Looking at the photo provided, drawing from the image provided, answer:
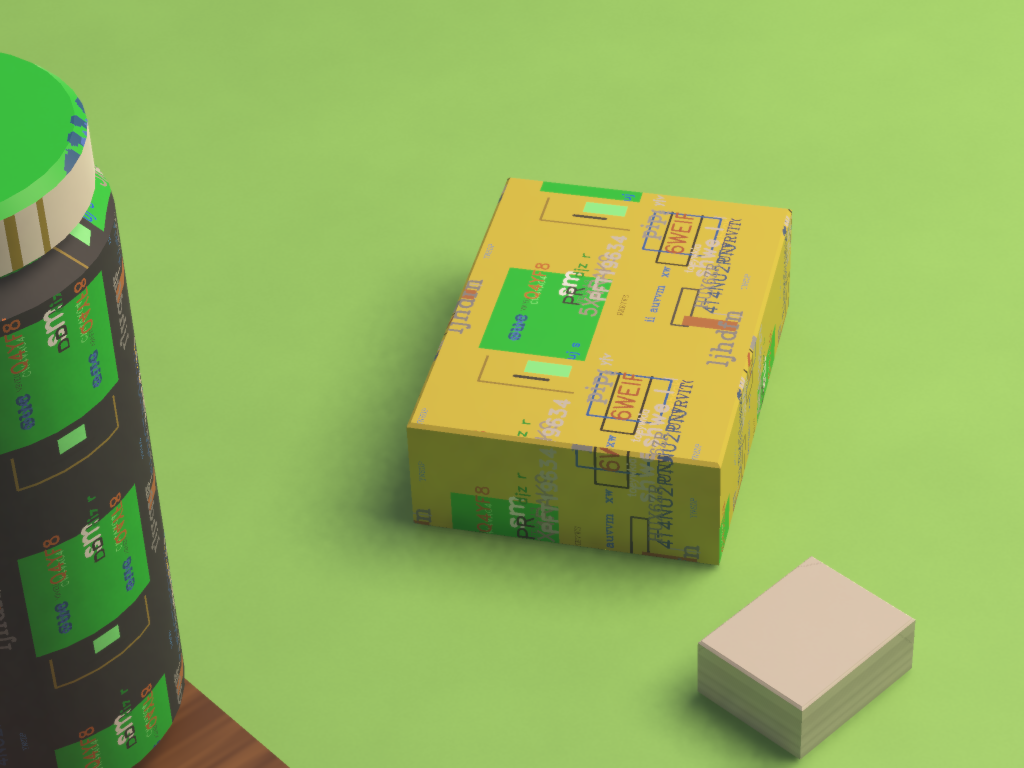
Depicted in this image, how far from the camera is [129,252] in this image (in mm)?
715

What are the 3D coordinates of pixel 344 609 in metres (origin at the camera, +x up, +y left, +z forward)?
(-0.048, 0.036, 0.616)

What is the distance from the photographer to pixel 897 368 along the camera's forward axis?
26.41 inches

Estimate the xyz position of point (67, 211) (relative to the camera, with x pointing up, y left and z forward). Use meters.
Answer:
(0.030, 0.076, 0.498)

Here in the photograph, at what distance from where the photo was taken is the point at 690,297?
647mm

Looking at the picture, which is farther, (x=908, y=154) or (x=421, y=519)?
(x=908, y=154)

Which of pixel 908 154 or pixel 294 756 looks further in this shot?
pixel 908 154

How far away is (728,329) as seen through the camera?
637mm

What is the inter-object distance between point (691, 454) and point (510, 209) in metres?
0.096

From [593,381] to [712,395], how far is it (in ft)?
0.085

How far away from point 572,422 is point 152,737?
0.366 feet

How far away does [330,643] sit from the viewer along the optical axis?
60.8cm

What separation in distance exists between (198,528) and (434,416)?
0.200ft

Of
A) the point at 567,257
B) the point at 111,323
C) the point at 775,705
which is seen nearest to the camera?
the point at 111,323

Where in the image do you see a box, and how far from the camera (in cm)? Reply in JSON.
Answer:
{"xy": [603, 371], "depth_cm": 62.8}

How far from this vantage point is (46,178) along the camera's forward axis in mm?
491

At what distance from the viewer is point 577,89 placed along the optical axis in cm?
76.4

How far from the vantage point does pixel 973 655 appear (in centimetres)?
59.9
